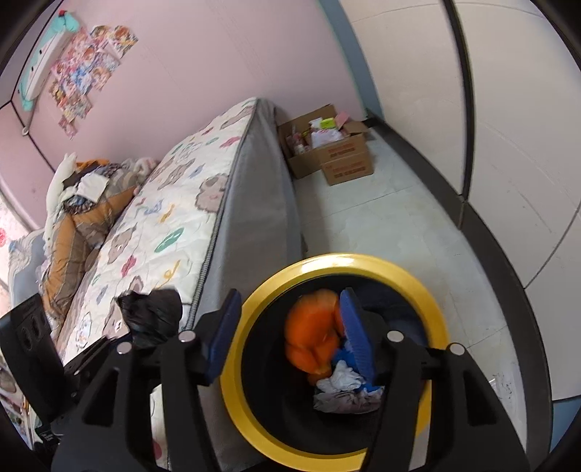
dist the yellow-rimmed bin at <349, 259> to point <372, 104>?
134.1 cm.
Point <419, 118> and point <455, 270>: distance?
61.1 cm.
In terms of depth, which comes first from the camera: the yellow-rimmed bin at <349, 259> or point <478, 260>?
The yellow-rimmed bin at <349, 259>.
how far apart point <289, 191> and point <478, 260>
80.3 cm.
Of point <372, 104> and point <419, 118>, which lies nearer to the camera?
Point <419, 118>.
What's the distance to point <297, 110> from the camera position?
144.6 cm.
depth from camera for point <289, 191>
85.8 cm.
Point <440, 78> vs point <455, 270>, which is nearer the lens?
Point <440, 78>.
